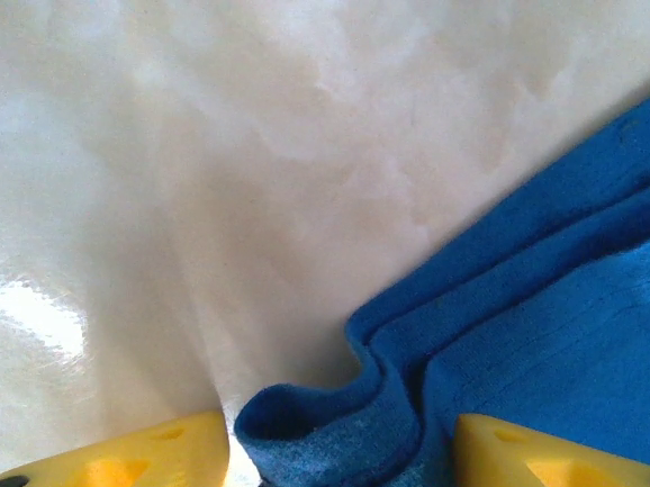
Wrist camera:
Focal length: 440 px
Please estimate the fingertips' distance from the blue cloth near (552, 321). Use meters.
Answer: 0.053
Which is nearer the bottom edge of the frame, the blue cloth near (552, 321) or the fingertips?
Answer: the fingertips
